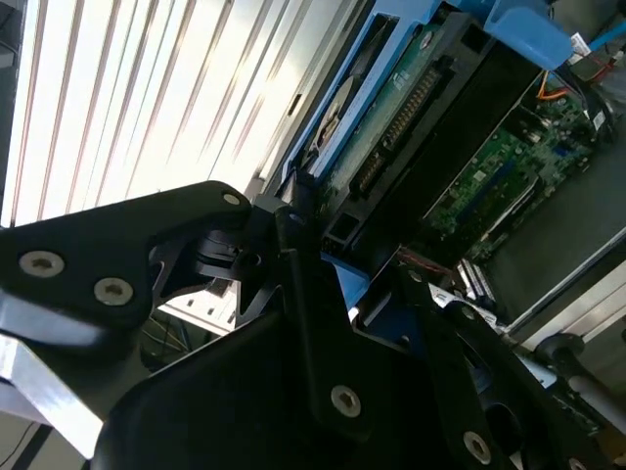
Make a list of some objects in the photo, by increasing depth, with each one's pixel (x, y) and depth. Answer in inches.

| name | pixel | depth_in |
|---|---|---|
| green circuit board | [402, 89] | 4.4 |
| green circuit board | [517, 168] | 19.3 |
| ribbed aluminum panel | [116, 100] | 20.5 |
| ribbed aluminum panel | [603, 305] | 25.6 |

